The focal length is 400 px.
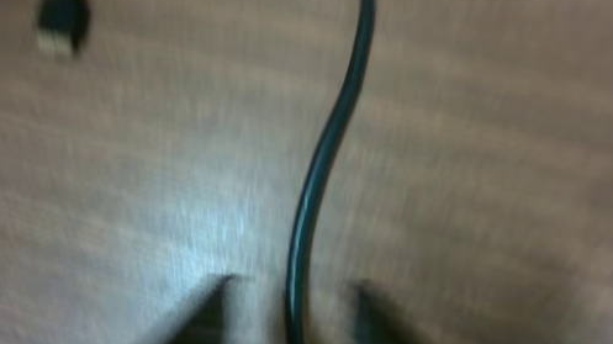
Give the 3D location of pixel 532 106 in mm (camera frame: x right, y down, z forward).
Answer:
(84, -25, 150)

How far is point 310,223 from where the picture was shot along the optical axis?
13.7 centimetres

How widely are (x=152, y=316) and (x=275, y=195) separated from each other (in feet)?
0.19

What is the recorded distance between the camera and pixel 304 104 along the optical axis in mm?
153

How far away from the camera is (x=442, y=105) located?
0.497ft

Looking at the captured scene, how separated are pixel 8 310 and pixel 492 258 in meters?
0.16

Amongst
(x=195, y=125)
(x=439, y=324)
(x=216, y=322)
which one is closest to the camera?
(x=216, y=322)

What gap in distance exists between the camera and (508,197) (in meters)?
0.14

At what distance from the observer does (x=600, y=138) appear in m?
0.15

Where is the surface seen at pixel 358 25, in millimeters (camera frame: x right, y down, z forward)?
(21, -60, 162)

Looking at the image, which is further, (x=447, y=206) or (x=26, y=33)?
(x=26, y=33)

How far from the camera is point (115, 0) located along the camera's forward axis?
0.17 m

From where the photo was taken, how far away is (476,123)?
0.15 m

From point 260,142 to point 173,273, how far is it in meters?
0.06

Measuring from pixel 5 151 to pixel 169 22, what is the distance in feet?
0.27

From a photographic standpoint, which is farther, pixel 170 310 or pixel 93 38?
pixel 93 38

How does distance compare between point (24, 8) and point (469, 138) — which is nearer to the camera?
point (469, 138)

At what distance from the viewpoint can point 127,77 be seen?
0.523 ft

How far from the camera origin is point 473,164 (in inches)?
5.69

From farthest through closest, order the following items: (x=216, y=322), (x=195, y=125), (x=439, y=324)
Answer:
(x=195, y=125), (x=439, y=324), (x=216, y=322)

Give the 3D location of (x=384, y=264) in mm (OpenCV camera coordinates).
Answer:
(26, 31, 135)

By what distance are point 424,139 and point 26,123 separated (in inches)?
6.12
